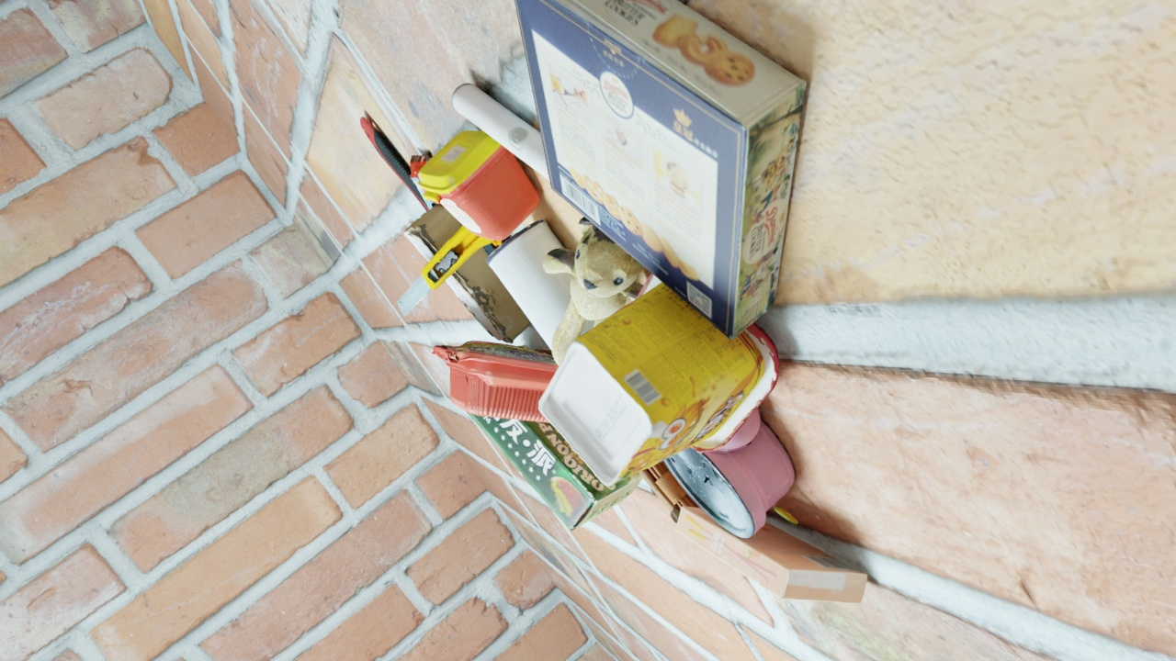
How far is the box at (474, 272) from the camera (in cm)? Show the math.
Edges: (426, 211), (525, 329)
True size ≈ 17.4 cm
Apparent size = √((525 − 426)² + (329 − 211)²) = 154 px
Focal length ≈ 840 px
Depth = focal length × true size ÷ apparent size = 840 × 17.4 ÷ 154 = 94.9 cm
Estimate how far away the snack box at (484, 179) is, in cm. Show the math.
Edges: (439, 149), (517, 227)
True size ≈ 9.8 cm
Apparent size = √((517 − 439)² + (227 − 149)²) = 110 px
Depth = focal length × true size ÷ apparent size = 840 × 9.8 ÷ 110 = 74.8 cm
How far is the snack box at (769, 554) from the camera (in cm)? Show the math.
Edges: (679, 507), (859, 602)
True size ≈ 17.4 cm
Apparent size = √((859 − 679)² + (602 − 507)²) = 204 px
Depth = focal length × true size ÷ apparent size = 840 × 17.4 ÷ 204 = 71.6 cm
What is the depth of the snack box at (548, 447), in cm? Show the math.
Edges: (466, 342), (614, 506)
True size ≈ 27.1 cm
Apparent size = √((614 − 466)² + (506 − 342)²) = 221 px
Depth = focal length × true size ÷ apparent size = 840 × 27.1 ÷ 221 = 103.0 cm
